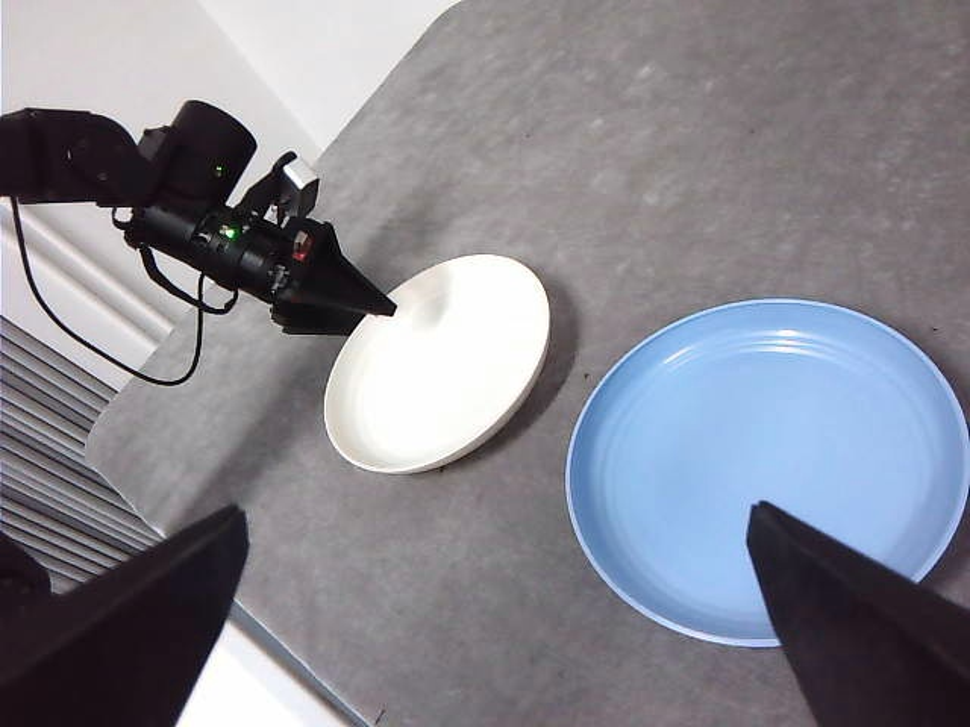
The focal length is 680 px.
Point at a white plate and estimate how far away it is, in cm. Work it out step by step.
Position in the image: (429, 379)
Edges: (348, 457), (532, 273)
Span in the image = sqrt((532 - 348)^2 + (457 - 273)^2) = 260 px
Actual span ≈ 19.1 cm
Distance from the camera = focal length * actual span / span in the image = 680 * 19.1 / 260 = 50.0 cm
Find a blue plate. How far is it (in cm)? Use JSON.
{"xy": [799, 405], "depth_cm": 38.0}
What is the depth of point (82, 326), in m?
1.28
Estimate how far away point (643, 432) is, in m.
0.41
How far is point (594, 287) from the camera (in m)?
0.52
